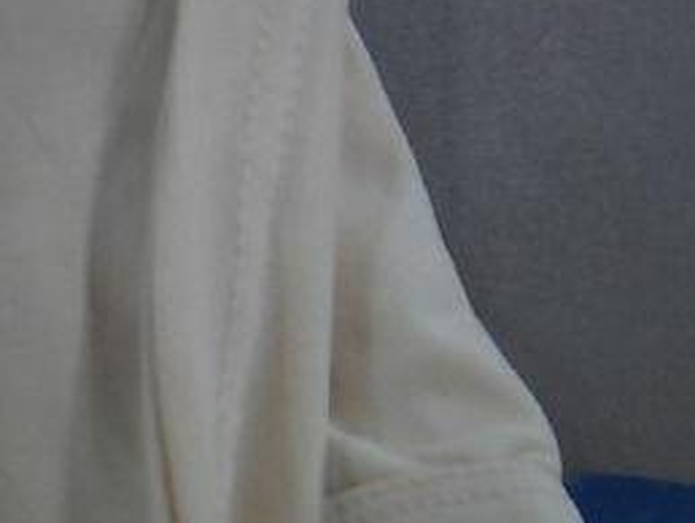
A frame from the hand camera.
[request] Is point x=356, y=66 less than 16 centimetres away from where the picture was taken?
[reply] No.
[request] Check whether the distance from the camera to point x=572, y=206 is below 30 centimetres.
[reply] Yes.
[request] Checking: how far is point x=356, y=66 from point x=599, y=233 in cm?
[reply] ~5.0 centimetres.
[request] Point x=273, y=179: more than 40 centimetres from the lens or not?
[reply] No.
[request] Length of the straight line joining point x=572, y=206 and point x=523, y=141 in cm?
[reply] ~1.4 centimetres.
[request] What's the camera depth reading for point x=335, y=109 in cm?
[reply] ~19.6 centimetres.
[request] What's the camera depth reading for point x=523, y=141 in cm?
[reply] ~21.9 centimetres.
[request] Could you check which is nearer to the camera, point x=238, y=421 or point x=599, y=233?
[reply] Point x=238, y=421.
